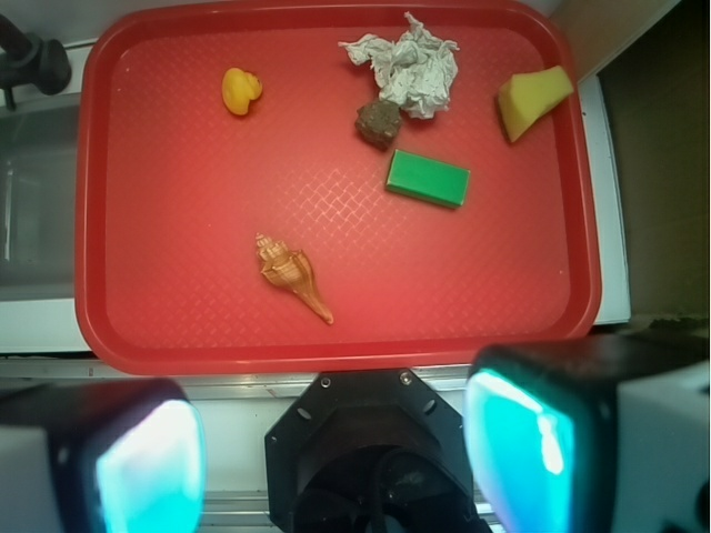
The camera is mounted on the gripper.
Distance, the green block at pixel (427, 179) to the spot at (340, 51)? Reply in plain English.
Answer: Taking depth into account, the green block at pixel (427, 179) and the spot at (340, 51) are 13.1 cm apart.
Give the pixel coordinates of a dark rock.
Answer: (380, 122)
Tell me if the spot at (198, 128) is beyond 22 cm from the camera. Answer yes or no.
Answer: Yes
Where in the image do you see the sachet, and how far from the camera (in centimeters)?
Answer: I can't tell, because I don't see any sachet.
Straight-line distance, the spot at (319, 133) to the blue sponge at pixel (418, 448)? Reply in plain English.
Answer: There isn't a blue sponge in this view.
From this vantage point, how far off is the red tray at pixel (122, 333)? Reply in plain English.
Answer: The z-distance from the camera to the red tray at pixel (122, 333) is 27.8 cm.
